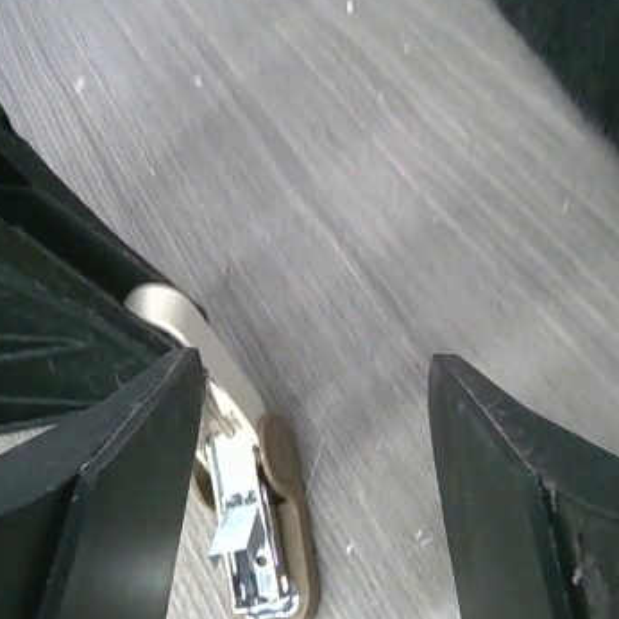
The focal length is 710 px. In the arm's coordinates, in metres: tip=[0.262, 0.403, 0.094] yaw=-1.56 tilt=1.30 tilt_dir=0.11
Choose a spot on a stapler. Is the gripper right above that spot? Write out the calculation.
Stapler: at (247, 535)
Spot straight below the gripper: (408, 437)
Offset right in the image ≈ -0.046 m
Offset up in the image ≈ -0.029 m
Image right, in the arm's axes = (cos(yaw), sin(yaw)) = (cos(-1.56), sin(-1.56)) = (0.011, -1.000)
Image up, in the arm's axes = (-sin(yaw), cos(yaw)) = (1.000, 0.011)
Move = offset right * image right + offset up * image up = -0.046 * (0.011, -1.000) + (-0.029) * (1.000, 0.011) = (-0.030, 0.046) m
New position = tip + move = (0.262, 0.403) + (-0.030, 0.046) = (0.232, 0.449) m
Distance to move = sqrt((-0.030)^2 + 0.046^2) = 0.055 m
Lined up (within 0.02 m)? 0.055 >= 0.02, so no
